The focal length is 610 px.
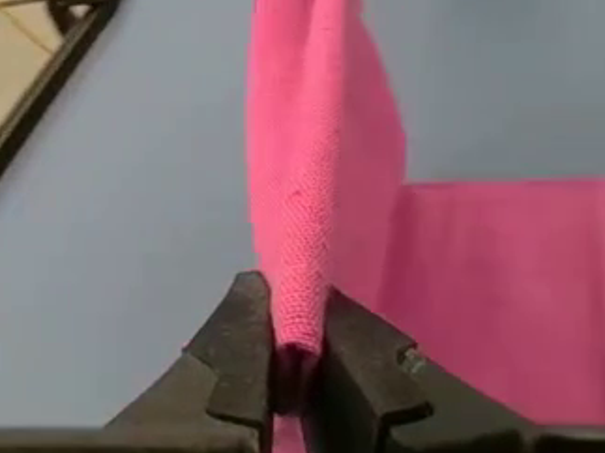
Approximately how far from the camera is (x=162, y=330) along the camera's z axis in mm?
340

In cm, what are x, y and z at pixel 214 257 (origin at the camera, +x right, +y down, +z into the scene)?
(-5.5, 1.9, 36.8)

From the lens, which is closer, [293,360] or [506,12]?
[293,360]

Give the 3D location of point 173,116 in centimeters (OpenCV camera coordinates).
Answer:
(-10.5, -8.9, 48.0)

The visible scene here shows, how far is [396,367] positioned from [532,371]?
22.9 centimetres

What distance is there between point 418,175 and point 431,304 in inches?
3.65

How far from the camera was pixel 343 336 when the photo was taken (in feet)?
0.27

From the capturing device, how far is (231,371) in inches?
2.73

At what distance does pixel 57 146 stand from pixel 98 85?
0.267 ft

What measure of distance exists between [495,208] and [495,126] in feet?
0.23

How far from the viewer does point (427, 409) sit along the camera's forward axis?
6.4 cm

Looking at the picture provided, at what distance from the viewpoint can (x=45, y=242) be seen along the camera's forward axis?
1.365ft

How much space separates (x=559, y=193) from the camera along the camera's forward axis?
0.34 m

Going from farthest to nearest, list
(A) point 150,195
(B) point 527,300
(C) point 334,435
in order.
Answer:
(A) point 150,195 → (B) point 527,300 → (C) point 334,435

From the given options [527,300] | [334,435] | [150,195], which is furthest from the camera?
[150,195]

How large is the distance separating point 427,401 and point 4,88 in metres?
2.96

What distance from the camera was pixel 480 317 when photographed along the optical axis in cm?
30.1

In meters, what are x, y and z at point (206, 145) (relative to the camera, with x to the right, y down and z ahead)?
(-0.072, -0.060, 0.444)

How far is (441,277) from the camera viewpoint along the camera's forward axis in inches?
12.64

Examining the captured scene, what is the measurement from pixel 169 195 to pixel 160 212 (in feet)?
0.05

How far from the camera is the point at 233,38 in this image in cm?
53.4

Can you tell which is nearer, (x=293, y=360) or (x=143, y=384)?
(x=293, y=360)

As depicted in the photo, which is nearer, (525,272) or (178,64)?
(525,272)
